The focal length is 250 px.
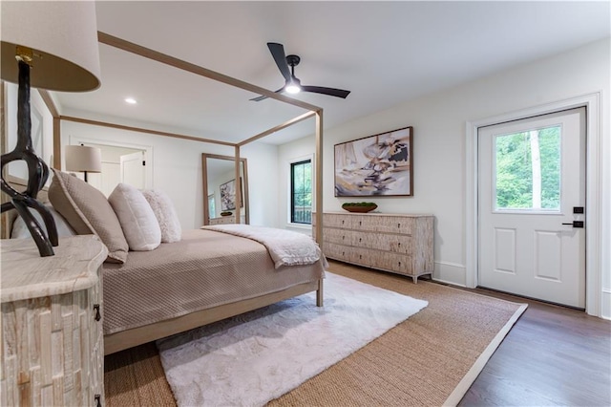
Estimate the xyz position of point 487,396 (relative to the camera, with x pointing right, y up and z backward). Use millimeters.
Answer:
(972, -1029, -1363)

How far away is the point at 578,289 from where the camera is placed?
2.40 metres

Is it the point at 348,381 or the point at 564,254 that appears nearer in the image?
the point at 348,381

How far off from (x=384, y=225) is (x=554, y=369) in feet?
6.81

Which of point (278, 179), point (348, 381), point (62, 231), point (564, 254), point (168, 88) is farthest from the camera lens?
point (278, 179)

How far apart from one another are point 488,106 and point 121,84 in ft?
13.8

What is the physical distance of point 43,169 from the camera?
34.3 inches

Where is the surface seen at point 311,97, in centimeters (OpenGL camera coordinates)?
(8, 143, -345)

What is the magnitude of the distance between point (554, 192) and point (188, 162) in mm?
5172

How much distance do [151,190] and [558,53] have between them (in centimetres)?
396

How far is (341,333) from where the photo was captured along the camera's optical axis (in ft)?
6.36

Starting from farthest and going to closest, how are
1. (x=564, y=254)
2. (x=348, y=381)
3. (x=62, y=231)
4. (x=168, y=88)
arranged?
(x=168, y=88) → (x=564, y=254) → (x=348, y=381) → (x=62, y=231)

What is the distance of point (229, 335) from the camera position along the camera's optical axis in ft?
6.22

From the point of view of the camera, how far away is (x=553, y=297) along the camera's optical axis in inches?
100

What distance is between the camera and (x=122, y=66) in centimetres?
256

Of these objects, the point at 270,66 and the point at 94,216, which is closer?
the point at 94,216

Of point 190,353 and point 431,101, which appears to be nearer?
point 190,353

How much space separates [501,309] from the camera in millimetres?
2418

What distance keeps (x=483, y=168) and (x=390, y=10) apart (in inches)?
83.4

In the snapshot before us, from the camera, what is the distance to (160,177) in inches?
173

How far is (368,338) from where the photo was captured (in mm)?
1872

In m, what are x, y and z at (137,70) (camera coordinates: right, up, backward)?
(-1.73, 1.38, -2.63)

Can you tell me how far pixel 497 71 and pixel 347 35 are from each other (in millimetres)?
1854
